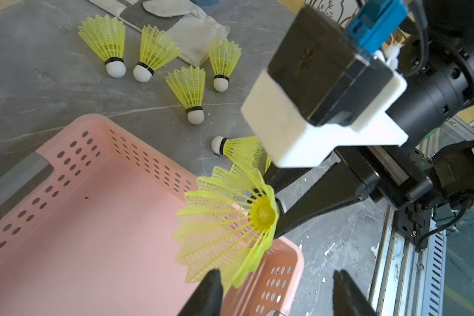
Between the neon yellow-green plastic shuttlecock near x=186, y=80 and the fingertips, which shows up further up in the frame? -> In the frame, the neon yellow-green plastic shuttlecock near x=186, y=80 appears further up.
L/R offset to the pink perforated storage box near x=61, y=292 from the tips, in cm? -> 22.6 centimetres to the left, approximately.
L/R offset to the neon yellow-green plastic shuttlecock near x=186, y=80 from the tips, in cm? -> 13.3 centimetres to the left, approximately.
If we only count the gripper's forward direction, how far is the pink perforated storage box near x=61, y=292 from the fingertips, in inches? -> Looks like 4.1 inches.
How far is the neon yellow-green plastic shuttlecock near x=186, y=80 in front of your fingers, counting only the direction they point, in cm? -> Still 31.9 centimetres.
